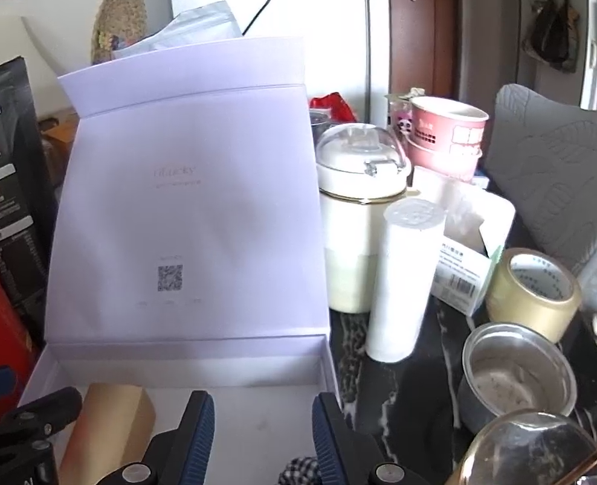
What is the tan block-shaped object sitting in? It is sitting in the open pale purple box.
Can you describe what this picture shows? A gripper reaches over an open lavender box on a cluttered dark marbled surface, with a white cylinder, a lidded container, a roll of tape, a metal cup and pink tubs nearby.
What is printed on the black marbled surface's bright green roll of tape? The roll of tape is not bright green; it is a yellowish tan.
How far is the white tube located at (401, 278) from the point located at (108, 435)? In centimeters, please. 22.6 cm
